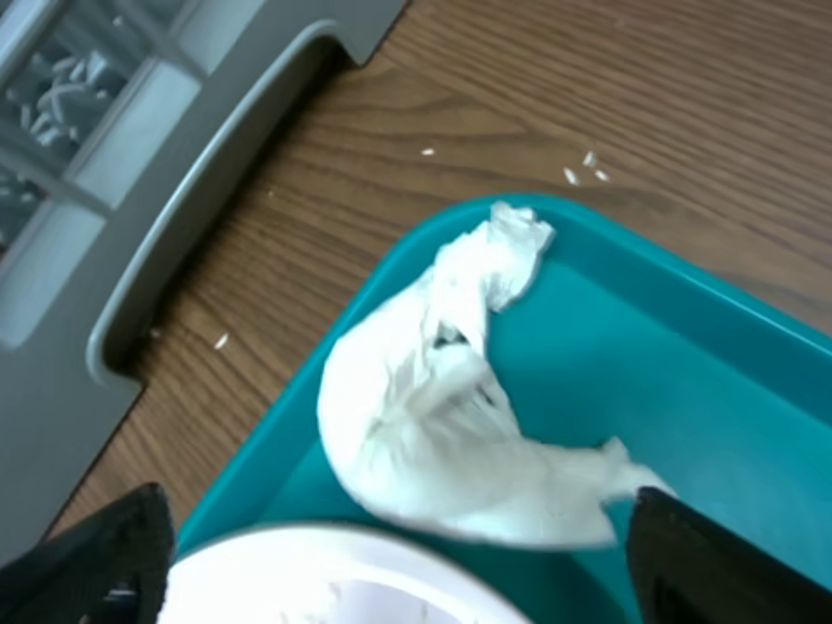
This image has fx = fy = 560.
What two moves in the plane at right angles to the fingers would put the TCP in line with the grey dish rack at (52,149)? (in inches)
3.8 in to the left, 1.9 in up
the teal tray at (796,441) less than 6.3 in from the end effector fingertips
Yes
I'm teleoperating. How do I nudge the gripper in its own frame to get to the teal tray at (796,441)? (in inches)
4.3 in to the right, 1.0 in down, 2.1 in forward
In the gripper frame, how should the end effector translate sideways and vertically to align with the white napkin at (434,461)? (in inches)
0.4 in to the right, 1.2 in down
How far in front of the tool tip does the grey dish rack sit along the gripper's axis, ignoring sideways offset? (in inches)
3.4 in
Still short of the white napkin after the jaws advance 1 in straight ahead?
Yes
